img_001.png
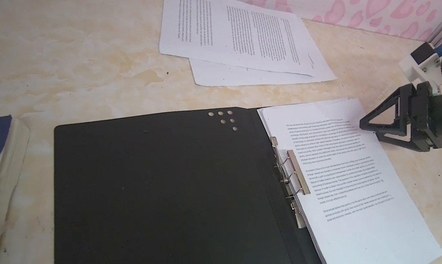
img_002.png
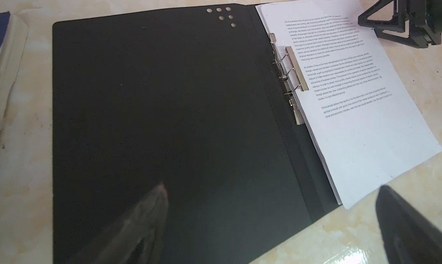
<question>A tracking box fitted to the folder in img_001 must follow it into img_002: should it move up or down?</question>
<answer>up</answer>
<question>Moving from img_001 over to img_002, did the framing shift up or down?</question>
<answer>down</answer>
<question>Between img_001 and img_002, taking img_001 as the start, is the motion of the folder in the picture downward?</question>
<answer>no</answer>
